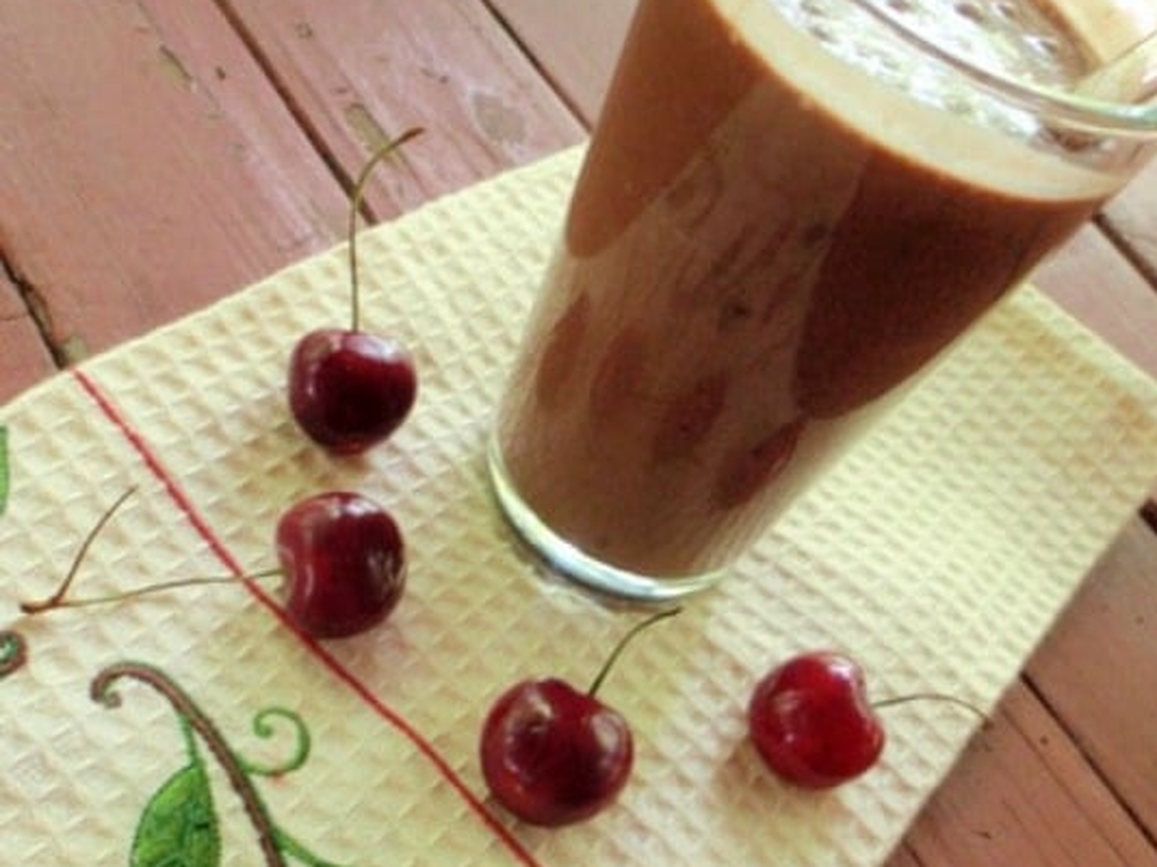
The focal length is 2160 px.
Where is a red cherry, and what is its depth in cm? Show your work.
Position in the image: (354, 358)
Edges: (345, 454), (388, 141)
Span in the image = √((388 − 345)² + (454 − 141)²) = 316 px
Actual span ≈ 5.5 cm
Distance from the camera = focal length × actual span ÷ span in the image = 2160 × 5.5 ÷ 316 = 37.6 cm
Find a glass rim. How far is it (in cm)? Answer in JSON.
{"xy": [984, 76], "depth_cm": 30.1}
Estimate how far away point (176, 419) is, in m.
0.37
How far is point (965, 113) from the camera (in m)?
0.31
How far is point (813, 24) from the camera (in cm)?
30.9
